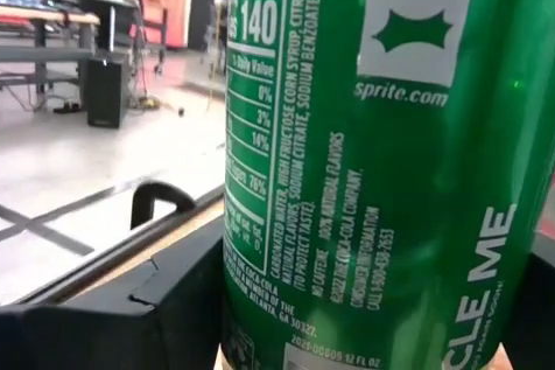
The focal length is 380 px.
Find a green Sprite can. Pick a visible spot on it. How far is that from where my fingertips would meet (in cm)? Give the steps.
Where the fingertips would meet: pixel (355, 229), depth: about 11.0 cm
Green Sprite can: pixel (407, 50), depth: about 5.2 cm
Forward = object depth - fingertip depth = 5.2 - 11.0 = -5.8 cm
Right of the fingertips: about 0.2 cm
Down from the fingertips: about -3.4 cm
Straight-line distance = sqrt(forward^2 + right^2 + down^2) = sqrt((-5.8)^2 + 0.2^2 + (-3.4)^2) = 6.7 cm
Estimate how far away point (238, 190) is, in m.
0.069
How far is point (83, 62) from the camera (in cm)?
300.6
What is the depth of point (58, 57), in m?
3.106
